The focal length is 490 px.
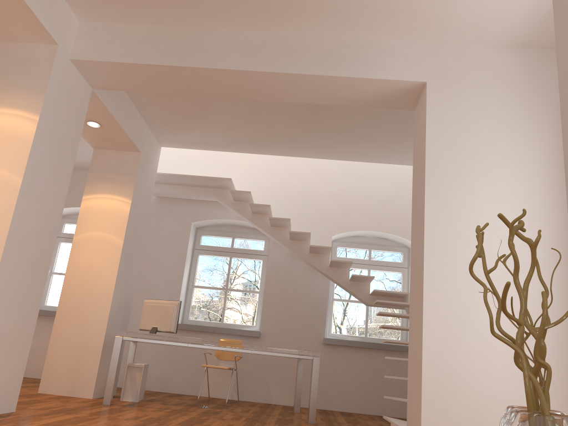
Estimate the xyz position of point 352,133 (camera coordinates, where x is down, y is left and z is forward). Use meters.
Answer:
(-0.99, -0.85, 6.11)

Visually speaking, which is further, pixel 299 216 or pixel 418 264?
pixel 299 216

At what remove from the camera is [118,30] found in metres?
4.46

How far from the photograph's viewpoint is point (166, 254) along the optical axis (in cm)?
791

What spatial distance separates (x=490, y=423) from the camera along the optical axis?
3.39m

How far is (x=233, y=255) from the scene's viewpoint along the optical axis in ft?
26.9

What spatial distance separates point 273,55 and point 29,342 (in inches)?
127

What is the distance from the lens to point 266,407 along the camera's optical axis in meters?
6.58

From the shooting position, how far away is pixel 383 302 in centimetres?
619

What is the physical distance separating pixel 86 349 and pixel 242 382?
2.52 meters

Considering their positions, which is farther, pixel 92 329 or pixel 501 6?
pixel 92 329

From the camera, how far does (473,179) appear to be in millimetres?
3913

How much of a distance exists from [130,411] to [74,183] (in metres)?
4.80

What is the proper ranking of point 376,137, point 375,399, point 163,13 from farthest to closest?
point 375,399, point 376,137, point 163,13

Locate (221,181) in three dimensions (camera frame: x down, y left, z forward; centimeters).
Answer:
(-46, 92, 716)

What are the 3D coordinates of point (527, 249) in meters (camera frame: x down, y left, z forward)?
(0.28, -1.85, 3.73)

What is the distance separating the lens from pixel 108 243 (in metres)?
5.99

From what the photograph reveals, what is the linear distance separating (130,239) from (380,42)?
3.84m

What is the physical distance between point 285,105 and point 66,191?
2.52m

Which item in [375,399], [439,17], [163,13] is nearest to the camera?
[439,17]

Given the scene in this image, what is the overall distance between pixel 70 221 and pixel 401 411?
6169 millimetres

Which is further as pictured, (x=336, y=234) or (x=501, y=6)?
(x=336, y=234)

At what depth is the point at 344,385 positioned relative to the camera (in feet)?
23.7
